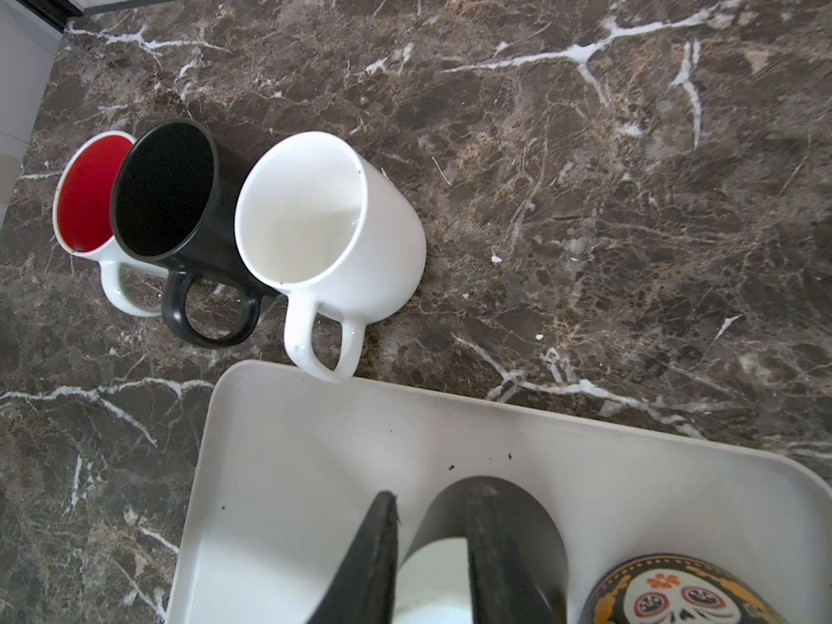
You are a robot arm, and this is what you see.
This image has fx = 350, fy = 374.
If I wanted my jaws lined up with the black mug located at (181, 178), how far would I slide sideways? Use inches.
7in to the left
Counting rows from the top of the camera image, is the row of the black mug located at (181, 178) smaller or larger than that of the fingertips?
smaller
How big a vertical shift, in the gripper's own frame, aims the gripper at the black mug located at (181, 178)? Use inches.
2in up
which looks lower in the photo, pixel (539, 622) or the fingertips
pixel (539, 622)
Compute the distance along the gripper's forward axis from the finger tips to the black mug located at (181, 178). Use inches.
7in
